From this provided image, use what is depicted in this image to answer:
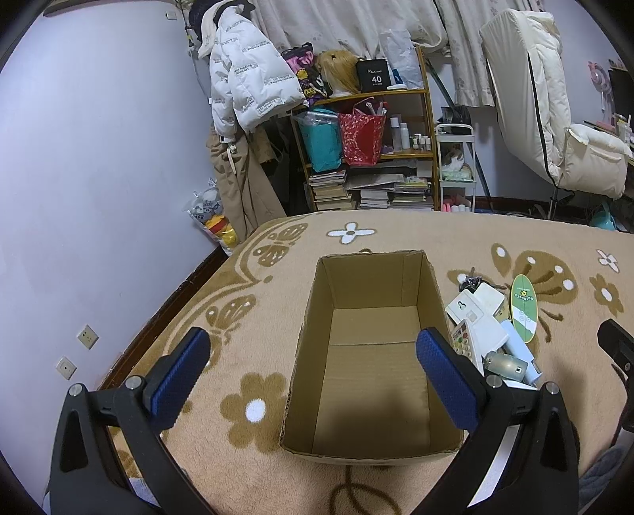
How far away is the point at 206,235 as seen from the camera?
53.50 inches

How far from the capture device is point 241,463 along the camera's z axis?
0.211 meters

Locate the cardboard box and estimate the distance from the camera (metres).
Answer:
[309,317], 0.264 metres

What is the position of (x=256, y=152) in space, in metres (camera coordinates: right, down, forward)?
(-0.296, -0.550, 1.164)

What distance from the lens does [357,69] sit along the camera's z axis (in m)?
0.884

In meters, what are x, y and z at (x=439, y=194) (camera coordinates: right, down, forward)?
(0.642, -0.329, 1.105)

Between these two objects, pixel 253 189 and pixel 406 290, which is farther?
pixel 253 189

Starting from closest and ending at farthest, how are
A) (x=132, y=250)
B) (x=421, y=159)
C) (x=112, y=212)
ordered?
1. (x=112, y=212)
2. (x=132, y=250)
3. (x=421, y=159)

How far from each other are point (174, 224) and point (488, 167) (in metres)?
1.849

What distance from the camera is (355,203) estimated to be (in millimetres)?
1305

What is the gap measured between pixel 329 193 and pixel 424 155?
539 mm

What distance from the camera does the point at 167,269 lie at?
1.133m

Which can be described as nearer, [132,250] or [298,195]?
[132,250]

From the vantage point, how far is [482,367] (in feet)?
0.739

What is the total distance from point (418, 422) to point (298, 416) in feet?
0.468

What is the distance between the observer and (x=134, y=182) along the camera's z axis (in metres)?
0.925

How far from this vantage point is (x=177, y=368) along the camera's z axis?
0.072 meters

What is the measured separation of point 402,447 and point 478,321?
201 millimetres
